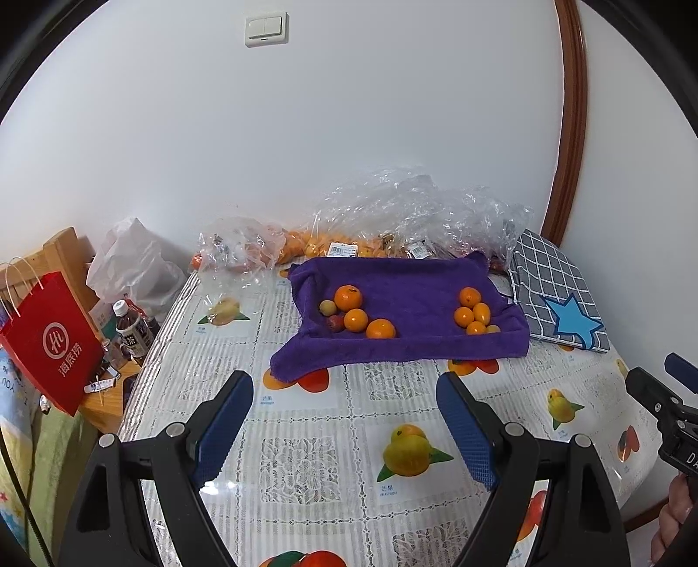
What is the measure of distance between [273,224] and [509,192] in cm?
62.9

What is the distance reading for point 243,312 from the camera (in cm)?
41.5

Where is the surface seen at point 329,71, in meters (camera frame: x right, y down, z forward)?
(-0.032, -0.478, 0.402)

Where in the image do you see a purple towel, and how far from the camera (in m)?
(410,287), 0.480 m

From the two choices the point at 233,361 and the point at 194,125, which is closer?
the point at 233,361

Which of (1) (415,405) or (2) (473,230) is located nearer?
(1) (415,405)

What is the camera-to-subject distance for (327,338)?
0.353m

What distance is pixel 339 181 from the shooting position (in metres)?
0.556

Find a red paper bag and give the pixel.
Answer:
(47, 340)

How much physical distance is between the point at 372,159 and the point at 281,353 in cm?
45.7

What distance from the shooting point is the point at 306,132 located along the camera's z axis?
48.4cm

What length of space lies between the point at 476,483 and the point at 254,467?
0.770 feet

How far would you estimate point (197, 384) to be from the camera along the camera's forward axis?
30.2cm

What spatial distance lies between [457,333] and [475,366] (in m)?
0.063

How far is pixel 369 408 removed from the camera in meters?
0.295

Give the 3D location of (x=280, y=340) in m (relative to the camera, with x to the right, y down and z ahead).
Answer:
(-0.091, 0.055, 0.373)

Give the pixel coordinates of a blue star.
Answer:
[576,320]

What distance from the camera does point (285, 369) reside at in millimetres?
316

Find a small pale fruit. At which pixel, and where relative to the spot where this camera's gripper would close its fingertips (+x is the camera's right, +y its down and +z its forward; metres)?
[327,307], offset (-0.025, -0.026, 0.272)

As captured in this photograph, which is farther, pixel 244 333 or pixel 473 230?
pixel 473 230

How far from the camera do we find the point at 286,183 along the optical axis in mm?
549
